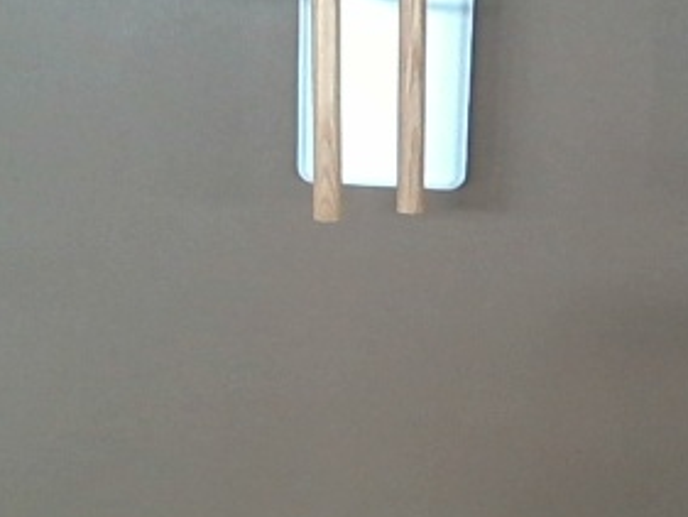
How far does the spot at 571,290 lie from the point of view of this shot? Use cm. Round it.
60 centimetres or so.
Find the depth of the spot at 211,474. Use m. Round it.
It's roughly 0.67 metres from the lens.
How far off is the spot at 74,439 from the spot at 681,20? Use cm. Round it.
It's about 49 centimetres.
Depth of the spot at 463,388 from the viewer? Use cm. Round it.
62 centimetres.
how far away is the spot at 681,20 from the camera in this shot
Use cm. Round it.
The camera is 55 centimetres from the spot at 681,20.
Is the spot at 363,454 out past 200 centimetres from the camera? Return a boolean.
False
